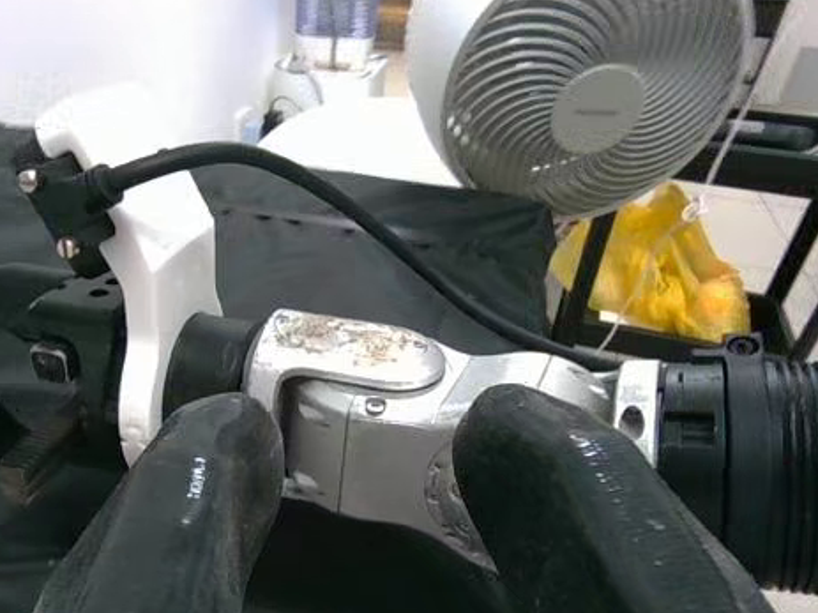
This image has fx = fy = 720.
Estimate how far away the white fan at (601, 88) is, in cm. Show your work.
True size ≈ 24.0 cm
Opposite edges: (412, 88), (741, 88)
Size in pixels = 741 - 412 = 329 px
Distance from the camera = focal length · true size / size in pixels = 720 · 24.0 / 329 = 52.5 cm
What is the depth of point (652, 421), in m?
0.166
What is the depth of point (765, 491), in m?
0.159
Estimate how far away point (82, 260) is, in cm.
20.1
